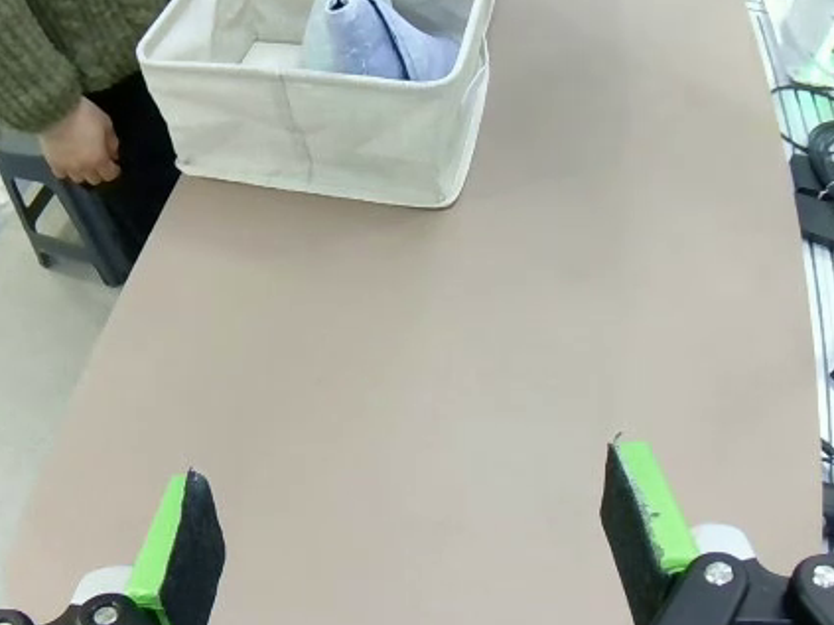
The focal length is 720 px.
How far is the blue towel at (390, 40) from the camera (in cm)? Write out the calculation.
Real size ≈ 5.5 cm
Endpoints: (386, 78), (394, 9)
Size in pixels = sqrt((394 - 386)^2 + (78 - 9)^2) = 69 px
Depth = focal length * real size / size in pixels = 720 * 5.5 / 69 = 57.4 cm
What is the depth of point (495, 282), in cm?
57.5
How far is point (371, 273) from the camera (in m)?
0.593
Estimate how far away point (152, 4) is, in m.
0.735
